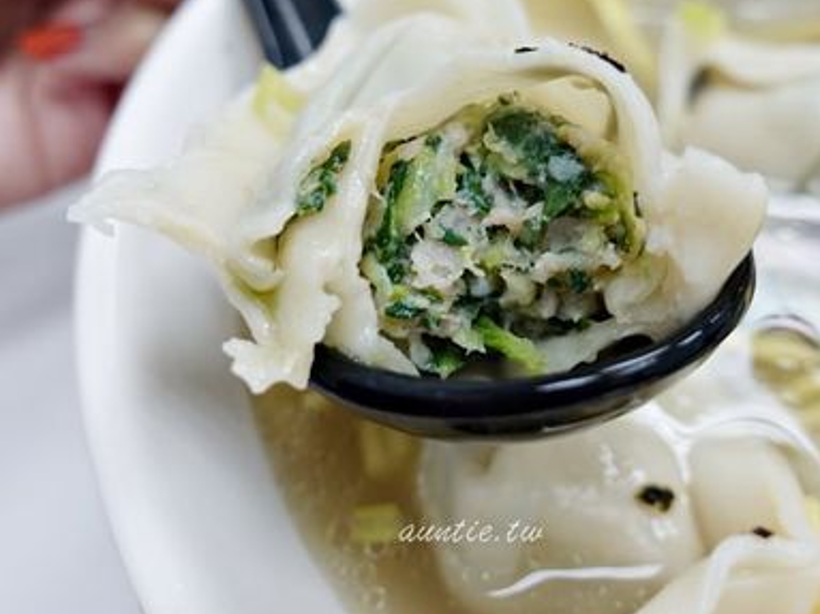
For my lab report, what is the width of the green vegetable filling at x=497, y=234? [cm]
It's about 2.6cm across.
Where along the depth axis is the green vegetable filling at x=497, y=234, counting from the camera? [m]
Depth: 0.193m.
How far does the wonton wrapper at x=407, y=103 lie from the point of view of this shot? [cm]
Around 19.6cm.
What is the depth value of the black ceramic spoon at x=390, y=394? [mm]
192mm or so.
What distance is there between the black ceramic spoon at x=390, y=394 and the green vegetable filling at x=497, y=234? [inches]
Roughly 0.8in in a straight line.
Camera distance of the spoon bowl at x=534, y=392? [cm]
Close to 18.9cm.
